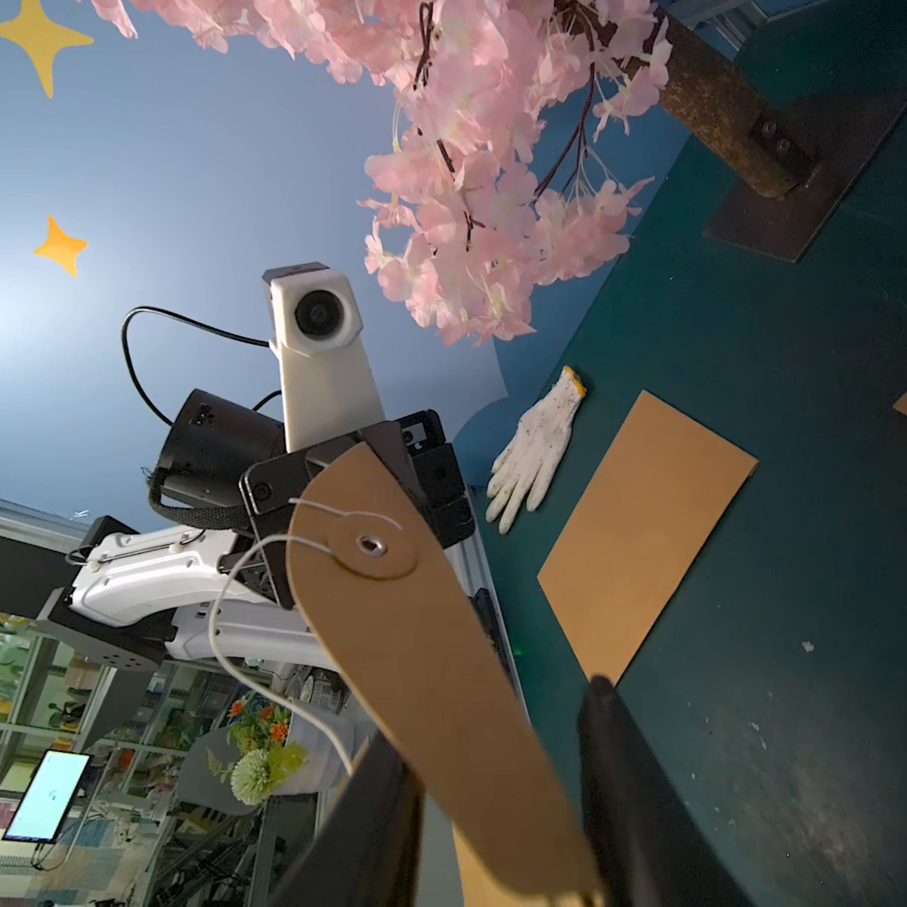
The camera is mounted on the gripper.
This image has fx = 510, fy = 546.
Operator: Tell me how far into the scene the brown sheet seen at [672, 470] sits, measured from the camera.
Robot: 48 cm
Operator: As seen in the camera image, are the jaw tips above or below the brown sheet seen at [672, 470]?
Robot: Below
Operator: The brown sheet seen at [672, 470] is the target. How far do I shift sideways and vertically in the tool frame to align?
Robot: Right: 16 cm, down: 16 cm
